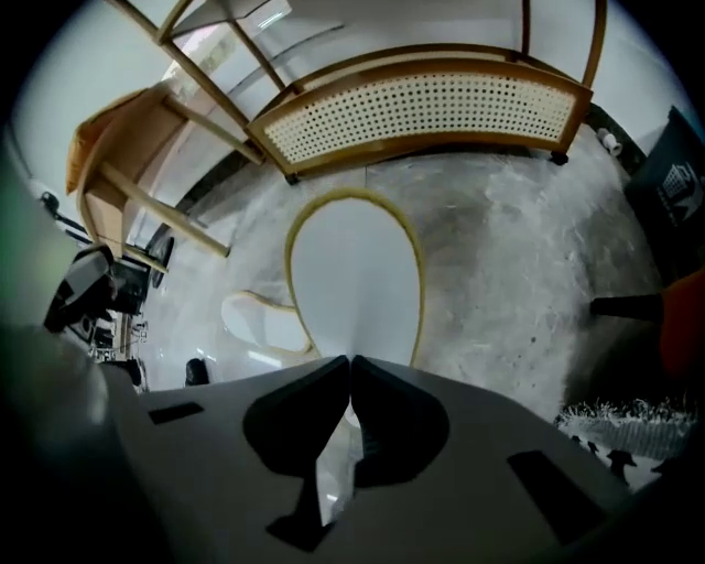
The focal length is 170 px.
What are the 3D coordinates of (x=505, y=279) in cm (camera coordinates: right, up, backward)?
(23.5, -0.5, -20.2)

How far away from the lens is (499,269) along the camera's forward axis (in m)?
0.208

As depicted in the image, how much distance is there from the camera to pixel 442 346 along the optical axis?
0.671 feet

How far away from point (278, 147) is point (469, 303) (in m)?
0.448

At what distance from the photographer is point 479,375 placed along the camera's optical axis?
17.7 cm

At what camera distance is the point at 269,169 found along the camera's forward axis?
52.5cm

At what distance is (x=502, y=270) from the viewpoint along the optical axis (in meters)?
0.206

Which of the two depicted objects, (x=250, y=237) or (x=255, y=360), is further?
(x=250, y=237)

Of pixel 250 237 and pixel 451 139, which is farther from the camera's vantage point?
pixel 250 237

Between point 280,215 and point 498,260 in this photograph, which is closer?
point 498,260

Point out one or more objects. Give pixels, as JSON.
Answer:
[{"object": "gripped slipper", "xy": [353, 270]}]

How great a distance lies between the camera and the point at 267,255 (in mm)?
386

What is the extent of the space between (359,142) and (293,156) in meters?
0.146

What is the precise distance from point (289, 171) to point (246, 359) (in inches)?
17.71

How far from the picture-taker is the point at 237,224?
48.3 cm

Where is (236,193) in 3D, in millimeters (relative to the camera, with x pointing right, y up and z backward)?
(-476, 342, -564)

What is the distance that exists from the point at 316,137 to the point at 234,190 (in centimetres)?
56.7

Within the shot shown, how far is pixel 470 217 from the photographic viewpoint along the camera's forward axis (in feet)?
0.786
